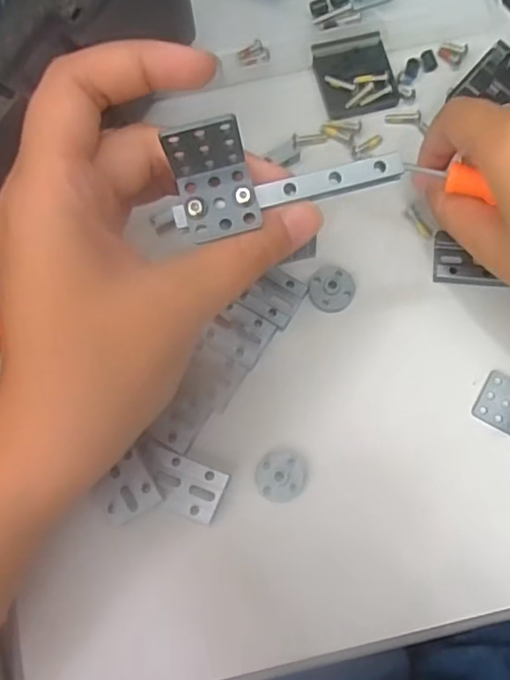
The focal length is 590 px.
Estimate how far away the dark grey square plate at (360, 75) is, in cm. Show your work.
Edges: (345, 37), (363, 115)
Real size ≈ 4.0 cm
Size in pixels = √((363 - 345)² + (115 - 37)²) = 80 px
Distance = focal length × real size / size in pixels = 590 × 4.0 / 80 = 29.5 cm
